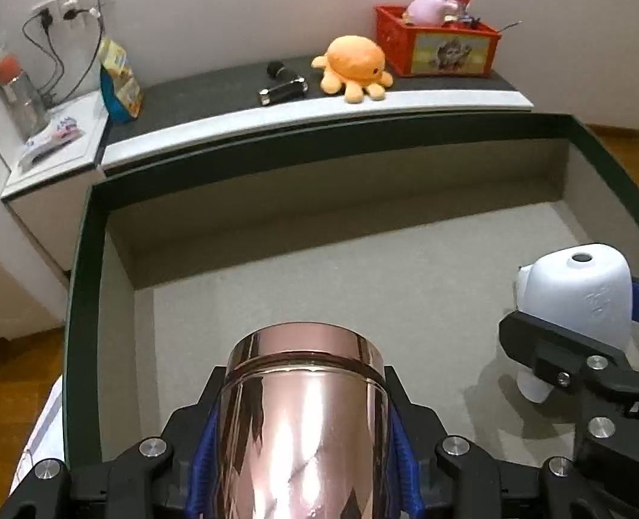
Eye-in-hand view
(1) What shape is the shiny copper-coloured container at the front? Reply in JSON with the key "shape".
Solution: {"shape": "cylinder"}
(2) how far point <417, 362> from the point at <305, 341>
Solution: My estimate is 8.7 cm.
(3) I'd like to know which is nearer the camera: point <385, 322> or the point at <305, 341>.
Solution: Going with the point at <305, 341>.
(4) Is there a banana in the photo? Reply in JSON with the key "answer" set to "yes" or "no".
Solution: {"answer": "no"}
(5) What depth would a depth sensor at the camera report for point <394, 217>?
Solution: 19.9 cm.
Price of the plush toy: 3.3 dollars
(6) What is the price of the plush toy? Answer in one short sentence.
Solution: The plush toy costs 3.3 dollars.
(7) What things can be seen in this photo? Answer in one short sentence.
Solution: There is an orange octopus toy, a red basket, a shiny copper-coloured container, a white plastic object, a large tray with a dark rim, and black gripper parts.
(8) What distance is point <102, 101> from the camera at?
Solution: Somewhere near 82.7 cm.
